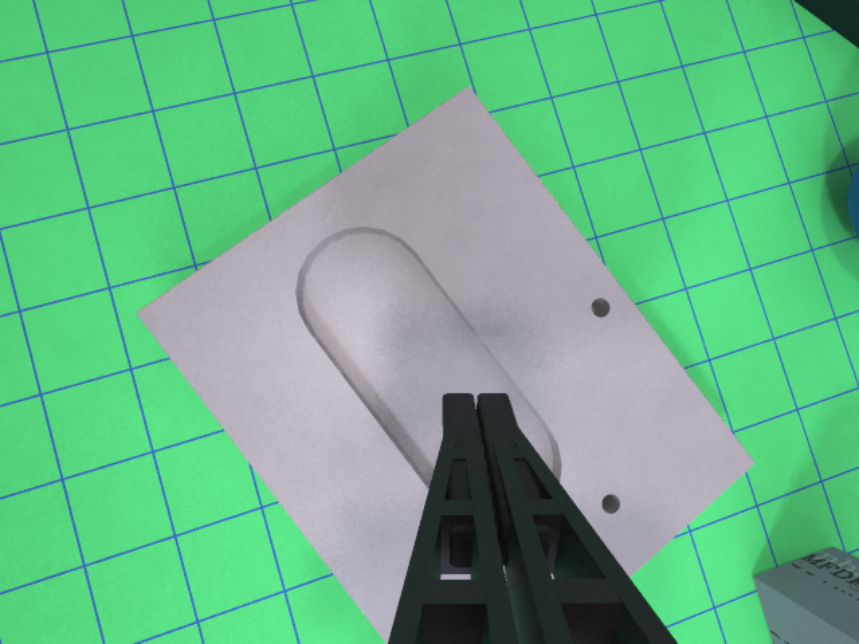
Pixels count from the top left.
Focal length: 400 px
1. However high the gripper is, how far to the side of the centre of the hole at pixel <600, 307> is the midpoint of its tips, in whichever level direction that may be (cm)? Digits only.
5
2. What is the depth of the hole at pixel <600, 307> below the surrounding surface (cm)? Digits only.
1
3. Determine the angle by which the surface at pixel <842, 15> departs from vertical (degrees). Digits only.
0
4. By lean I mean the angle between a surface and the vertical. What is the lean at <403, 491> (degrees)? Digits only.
90
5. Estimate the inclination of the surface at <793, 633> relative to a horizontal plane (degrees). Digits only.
90
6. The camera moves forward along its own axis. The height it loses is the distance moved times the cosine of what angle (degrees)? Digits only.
7
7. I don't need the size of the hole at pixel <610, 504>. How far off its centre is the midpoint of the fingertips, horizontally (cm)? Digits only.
5
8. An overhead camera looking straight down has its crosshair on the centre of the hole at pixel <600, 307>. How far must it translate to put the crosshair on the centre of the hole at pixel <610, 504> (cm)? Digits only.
6
